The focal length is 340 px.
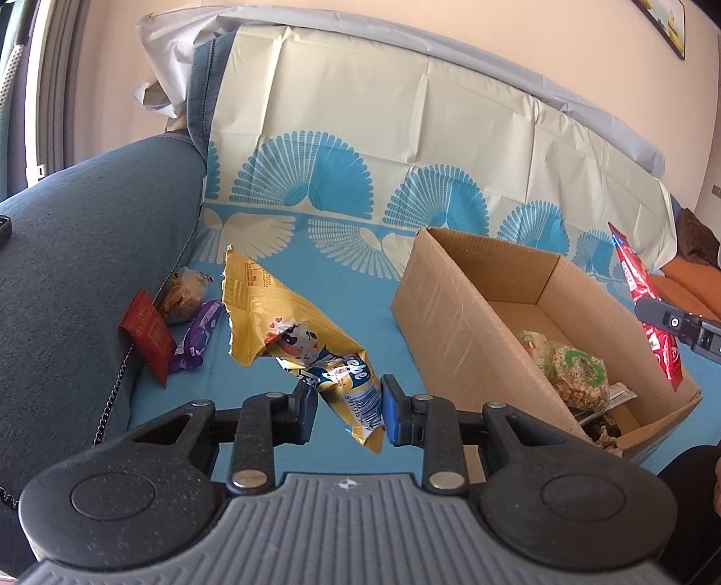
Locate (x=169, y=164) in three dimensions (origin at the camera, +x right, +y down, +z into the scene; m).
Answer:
(-0.263, -0.197, 0.406)

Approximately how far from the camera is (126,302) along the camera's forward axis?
0.821 ft

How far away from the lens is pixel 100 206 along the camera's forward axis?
0.233 meters

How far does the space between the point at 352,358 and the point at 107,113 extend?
956 mm

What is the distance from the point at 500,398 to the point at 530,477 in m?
0.201

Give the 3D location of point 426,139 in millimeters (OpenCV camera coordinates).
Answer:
(160, -340, 636)

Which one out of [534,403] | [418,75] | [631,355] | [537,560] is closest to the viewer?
[537,560]

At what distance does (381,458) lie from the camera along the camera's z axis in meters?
0.270

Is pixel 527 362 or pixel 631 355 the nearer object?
pixel 527 362

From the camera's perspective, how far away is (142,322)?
26.4cm

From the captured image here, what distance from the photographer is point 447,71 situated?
23.30 inches

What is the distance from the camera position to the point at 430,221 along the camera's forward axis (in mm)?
691

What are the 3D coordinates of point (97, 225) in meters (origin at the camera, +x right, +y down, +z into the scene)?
(-0.214, -0.064, 0.218)

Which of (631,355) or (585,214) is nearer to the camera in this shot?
(631,355)

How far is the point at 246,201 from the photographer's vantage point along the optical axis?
57.9 cm

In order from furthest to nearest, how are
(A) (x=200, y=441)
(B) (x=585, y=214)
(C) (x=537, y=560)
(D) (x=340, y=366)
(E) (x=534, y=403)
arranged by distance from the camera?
(B) (x=585, y=214)
(E) (x=534, y=403)
(D) (x=340, y=366)
(A) (x=200, y=441)
(C) (x=537, y=560)

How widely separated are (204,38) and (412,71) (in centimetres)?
43.6

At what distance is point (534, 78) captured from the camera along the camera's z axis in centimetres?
70.3

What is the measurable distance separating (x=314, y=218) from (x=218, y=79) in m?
0.344

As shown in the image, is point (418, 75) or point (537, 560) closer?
point (537, 560)

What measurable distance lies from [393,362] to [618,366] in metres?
0.330

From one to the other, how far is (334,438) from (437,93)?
684mm

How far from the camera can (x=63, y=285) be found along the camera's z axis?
0.161m
